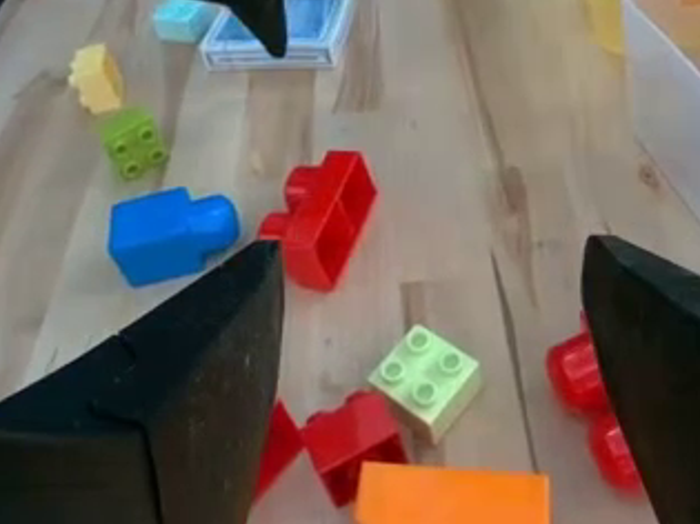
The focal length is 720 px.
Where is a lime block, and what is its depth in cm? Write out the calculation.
Position in the image: (427, 376)
Edge pixels: (392, 350), (464, 410)
Size in the image = sqrt((464 - 392)**2 + (410 - 350)**2) = 94 px
True size ~ 3.6 cm
Depth = focal length * true size / size in the image = 720 * 3.6 / 94 = 27.6 cm
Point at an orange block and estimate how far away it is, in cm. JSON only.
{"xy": [452, 505], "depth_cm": 23.1}
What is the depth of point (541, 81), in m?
0.425
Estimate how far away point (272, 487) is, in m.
0.277
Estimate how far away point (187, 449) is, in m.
0.066
